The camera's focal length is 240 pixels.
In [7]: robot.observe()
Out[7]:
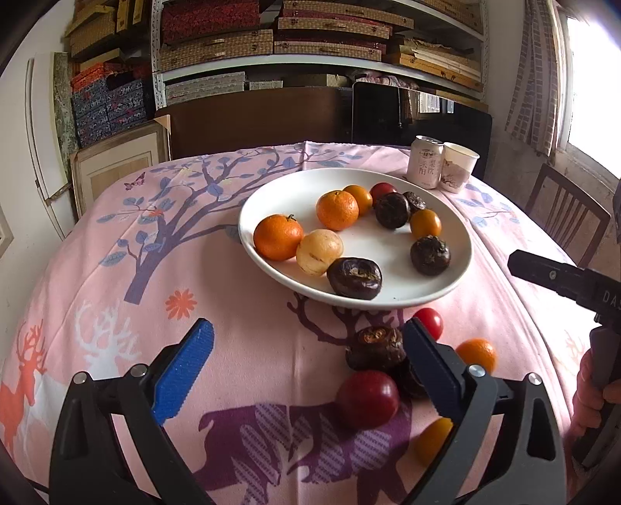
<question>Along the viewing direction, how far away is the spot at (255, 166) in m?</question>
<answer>approximately 0.429 m</answer>
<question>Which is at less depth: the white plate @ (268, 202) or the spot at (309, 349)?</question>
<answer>the spot at (309, 349)</answer>
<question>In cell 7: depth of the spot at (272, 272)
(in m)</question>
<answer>approximately 0.175 m</answer>
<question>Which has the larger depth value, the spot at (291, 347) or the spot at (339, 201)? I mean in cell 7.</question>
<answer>the spot at (339, 201)</answer>
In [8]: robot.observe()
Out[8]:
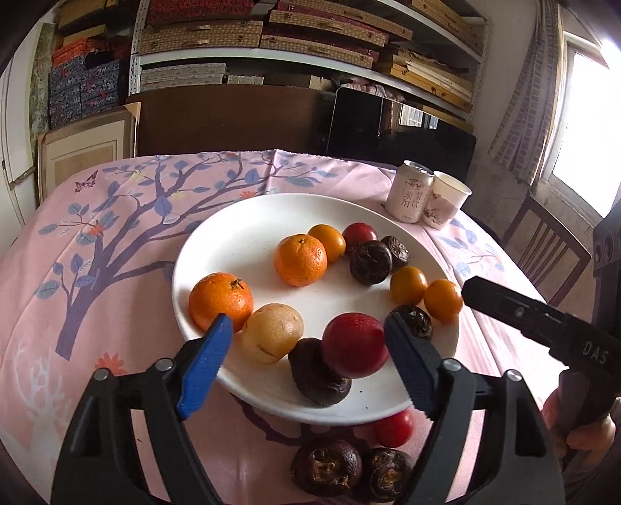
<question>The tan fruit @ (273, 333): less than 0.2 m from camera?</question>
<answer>yes</answer>
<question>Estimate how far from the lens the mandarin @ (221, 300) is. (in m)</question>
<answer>approximately 0.142 m</answer>
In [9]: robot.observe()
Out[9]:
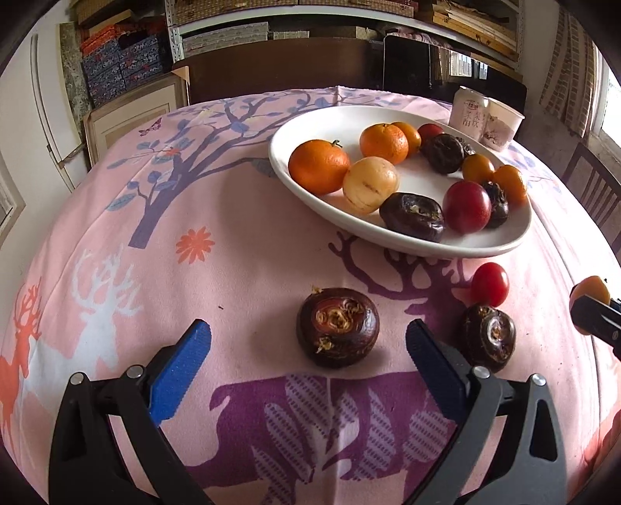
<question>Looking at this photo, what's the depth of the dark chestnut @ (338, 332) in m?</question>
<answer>approximately 0.104 m</answer>
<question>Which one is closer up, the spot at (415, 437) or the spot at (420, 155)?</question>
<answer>the spot at (415, 437)</answer>
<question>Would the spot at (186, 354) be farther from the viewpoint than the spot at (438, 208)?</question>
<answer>no</answer>
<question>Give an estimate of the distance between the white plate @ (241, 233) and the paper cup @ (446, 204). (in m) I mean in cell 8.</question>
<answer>approximately 0.312 m</answer>
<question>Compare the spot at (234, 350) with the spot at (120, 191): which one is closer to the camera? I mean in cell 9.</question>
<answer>the spot at (234, 350)</answer>
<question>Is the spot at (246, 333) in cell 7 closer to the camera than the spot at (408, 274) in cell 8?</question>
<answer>yes</answer>
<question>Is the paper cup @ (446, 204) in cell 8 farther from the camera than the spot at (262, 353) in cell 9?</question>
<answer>yes</answer>
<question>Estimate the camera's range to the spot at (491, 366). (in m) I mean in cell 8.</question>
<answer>approximately 0.175 m</answer>
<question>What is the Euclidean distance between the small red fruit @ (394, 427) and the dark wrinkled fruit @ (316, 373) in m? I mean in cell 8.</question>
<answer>approximately 0.065 m</answer>
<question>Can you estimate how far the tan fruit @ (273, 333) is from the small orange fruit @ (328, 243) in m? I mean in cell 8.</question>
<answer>approximately 0.115 m</answer>
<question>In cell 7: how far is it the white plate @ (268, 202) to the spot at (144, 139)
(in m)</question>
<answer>approximately 1.009 m</answer>
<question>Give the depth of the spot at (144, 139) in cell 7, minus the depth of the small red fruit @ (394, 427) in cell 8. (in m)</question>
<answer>0.709 m</answer>
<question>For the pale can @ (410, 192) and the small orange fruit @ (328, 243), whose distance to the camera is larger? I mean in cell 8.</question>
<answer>the pale can</answer>
